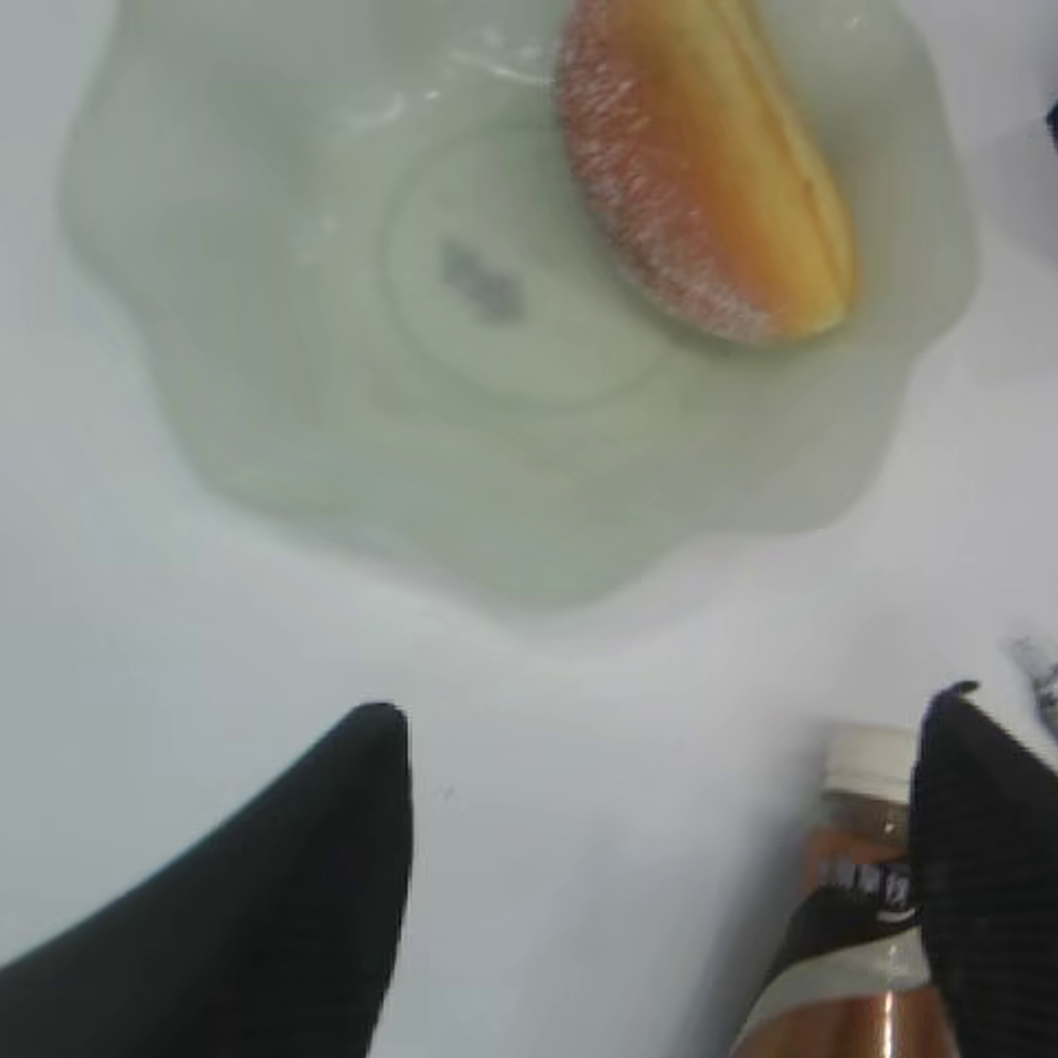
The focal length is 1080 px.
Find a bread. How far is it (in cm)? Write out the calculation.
Location: (702, 175)
Edge pixels: (596, 215), (801, 119)
Size in the image = √((801 - 596)² + (215 - 119)²) = 226 px
Real size ≈ 5.6 cm
Depth = focal length × real size / size in the image = 1080 × 5.6 / 226 = 26.8 cm
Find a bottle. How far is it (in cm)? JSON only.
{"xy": [849, 992], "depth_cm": 23.8}
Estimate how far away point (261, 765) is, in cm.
27.4
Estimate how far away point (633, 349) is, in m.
0.315
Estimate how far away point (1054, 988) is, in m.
0.084
